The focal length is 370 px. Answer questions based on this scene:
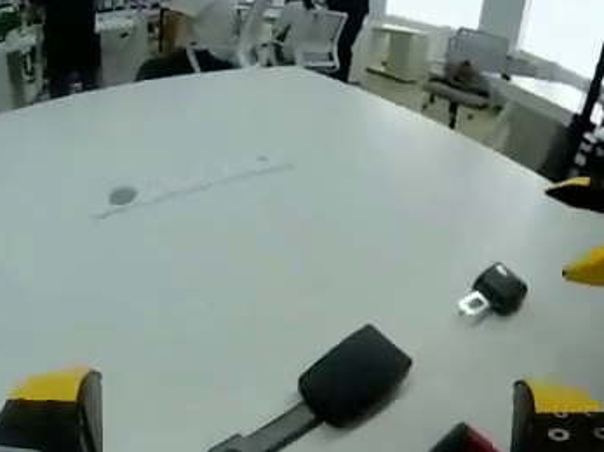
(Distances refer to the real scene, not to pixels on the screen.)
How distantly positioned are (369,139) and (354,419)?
1.835 ft

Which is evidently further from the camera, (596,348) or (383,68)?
(383,68)

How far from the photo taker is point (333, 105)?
0.869 meters

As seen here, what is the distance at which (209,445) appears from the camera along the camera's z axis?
8.25 inches

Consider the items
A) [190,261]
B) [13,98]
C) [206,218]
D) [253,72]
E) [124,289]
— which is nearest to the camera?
[124,289]

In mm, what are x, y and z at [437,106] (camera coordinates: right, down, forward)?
(1407, -1220, 3505)

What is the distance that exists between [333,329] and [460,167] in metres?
0.475

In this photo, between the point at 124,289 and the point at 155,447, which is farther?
the point at 124,289

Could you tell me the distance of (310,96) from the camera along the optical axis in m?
0.915

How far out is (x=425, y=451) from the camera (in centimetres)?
21.9

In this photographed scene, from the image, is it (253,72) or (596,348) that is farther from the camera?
(253,72)

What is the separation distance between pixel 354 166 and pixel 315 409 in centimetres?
42.5

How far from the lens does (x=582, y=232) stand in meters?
0.509

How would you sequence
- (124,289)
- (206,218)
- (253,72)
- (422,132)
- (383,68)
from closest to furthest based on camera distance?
(124,289)
(206,218)
(422,132)
(253,72)
(383,68)

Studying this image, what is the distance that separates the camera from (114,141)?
56.8 centimetres

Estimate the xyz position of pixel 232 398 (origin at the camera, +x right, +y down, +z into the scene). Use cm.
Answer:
(-5.0, 12.5, 24.3)

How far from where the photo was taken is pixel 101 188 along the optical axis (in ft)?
1.457

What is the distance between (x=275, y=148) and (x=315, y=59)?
3002 mm

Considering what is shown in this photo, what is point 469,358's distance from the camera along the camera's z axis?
0.292m

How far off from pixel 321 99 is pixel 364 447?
0.829 metres

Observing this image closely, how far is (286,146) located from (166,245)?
1.032 ft

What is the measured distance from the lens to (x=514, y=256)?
0.429 metres

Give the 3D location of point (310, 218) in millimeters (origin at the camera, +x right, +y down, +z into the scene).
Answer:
(11, -9, 446)
